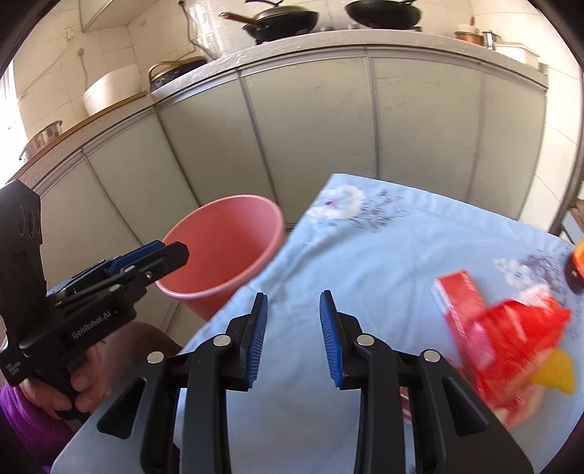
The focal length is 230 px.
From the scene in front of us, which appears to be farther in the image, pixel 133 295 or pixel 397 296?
pixel 397 296

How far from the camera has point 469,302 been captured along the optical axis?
15.7cm

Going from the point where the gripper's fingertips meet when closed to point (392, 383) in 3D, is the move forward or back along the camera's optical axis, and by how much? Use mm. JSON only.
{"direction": "back", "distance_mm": 77}

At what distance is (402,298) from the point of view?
20.6 centimetres

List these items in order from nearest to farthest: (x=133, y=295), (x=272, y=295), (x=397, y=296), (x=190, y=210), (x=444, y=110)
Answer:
(x=133, y=295), (x=397, y=296), (x=272, y=295), (x=444, y=110), (x=190, y=210)

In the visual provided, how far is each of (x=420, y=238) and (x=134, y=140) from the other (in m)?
0.85

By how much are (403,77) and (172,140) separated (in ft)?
2.81

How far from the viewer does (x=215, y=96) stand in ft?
1.99

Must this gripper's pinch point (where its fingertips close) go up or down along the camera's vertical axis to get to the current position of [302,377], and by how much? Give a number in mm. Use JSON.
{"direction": "down", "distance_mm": 84}

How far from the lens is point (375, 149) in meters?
0.66

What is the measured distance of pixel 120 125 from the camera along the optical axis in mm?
507

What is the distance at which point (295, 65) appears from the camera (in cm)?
50.8

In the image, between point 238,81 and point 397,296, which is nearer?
point 397,296

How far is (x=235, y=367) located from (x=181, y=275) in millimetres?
354

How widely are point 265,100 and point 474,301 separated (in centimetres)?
72.1

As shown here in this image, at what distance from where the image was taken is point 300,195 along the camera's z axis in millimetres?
851

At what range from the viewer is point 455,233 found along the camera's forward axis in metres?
0.24

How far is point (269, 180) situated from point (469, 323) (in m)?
0.79

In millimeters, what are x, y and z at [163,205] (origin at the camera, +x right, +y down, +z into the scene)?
(-497, -136, 759)

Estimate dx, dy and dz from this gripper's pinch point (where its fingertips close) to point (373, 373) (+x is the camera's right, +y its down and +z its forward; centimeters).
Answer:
(2.4, 0.4, -7.2)

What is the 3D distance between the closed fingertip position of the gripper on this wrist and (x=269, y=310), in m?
0.11

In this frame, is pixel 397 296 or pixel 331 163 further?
pixel 331 163

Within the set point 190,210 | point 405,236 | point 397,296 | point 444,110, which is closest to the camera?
point 397,296

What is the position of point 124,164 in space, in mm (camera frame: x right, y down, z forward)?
(-553, -251, 557)

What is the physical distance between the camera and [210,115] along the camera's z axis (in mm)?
661

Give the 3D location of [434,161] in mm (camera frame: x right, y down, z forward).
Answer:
(490, -275, 627)

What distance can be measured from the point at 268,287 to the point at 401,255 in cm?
15.9
